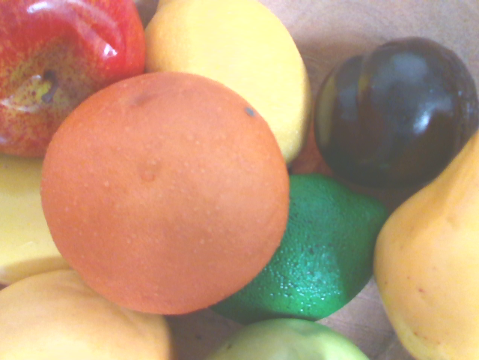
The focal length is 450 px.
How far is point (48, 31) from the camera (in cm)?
14.1
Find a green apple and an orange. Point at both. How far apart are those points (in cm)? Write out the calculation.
Green apple: pixel (288, 346), depth ≈ 15.1 cm
Orange: pixel (165, 191), depth ≈ 11.5 cm
Difference across the image ≈ 6.3 cm
Depth difference = 15.1 - 11.5 = 3.6 cm
Straight-line distance = sqrt(difference across the image^2 + depth difference^2) = sqrt(6.3^2 + 3.6^2) = 7.3 cm
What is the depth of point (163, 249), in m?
0.119
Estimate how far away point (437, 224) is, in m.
0.135
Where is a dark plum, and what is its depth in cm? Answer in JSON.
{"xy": [397, 112], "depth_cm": 15.8}
